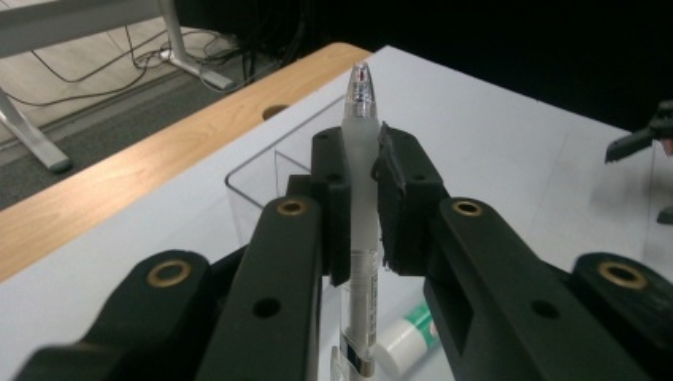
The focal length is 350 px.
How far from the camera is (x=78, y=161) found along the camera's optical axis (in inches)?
47.79

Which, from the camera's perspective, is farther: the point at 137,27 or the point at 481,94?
the point at 137,27

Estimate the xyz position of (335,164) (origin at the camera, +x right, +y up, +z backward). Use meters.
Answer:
(0.000, 0.007, -0.091)

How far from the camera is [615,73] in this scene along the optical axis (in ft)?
2.866

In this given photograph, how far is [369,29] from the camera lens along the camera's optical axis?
4.156 ft

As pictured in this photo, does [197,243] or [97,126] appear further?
[97,126]

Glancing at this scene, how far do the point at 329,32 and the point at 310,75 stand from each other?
3.226 feet

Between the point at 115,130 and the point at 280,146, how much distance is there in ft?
4.666

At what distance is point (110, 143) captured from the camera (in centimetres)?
129.5

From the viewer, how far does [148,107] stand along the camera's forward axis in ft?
4.848

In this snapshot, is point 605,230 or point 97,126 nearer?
point 605,230

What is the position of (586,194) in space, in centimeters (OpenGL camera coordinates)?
(26.2, -0.4, -35.9)

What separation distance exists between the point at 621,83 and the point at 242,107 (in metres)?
0.966

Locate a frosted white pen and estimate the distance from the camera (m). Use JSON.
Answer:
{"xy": [361, 197], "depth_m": 0.104}

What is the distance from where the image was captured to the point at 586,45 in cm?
88.1

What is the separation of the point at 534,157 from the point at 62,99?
5.908 ft

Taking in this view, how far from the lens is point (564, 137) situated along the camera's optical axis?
1.420ft

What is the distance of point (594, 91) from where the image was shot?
0.919m
